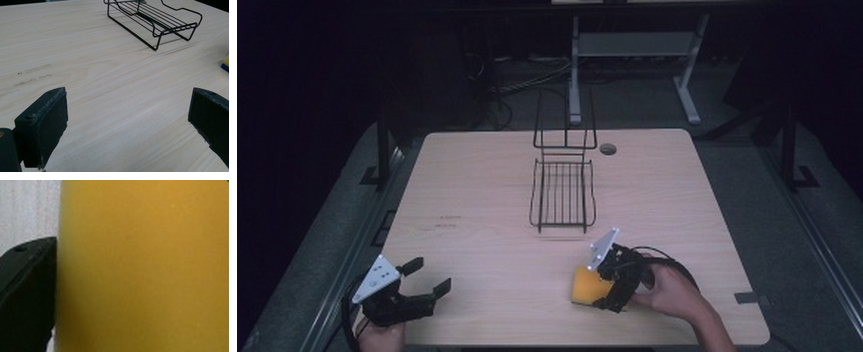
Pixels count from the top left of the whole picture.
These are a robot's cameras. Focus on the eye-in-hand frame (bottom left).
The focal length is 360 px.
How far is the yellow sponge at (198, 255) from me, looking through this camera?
0.073 metres
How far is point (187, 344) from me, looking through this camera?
0.074 metres
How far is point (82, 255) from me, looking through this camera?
0.077 metres
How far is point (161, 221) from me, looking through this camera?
0.073 metres
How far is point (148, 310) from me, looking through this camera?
0.075 metres
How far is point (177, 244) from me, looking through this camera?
0.073 metres
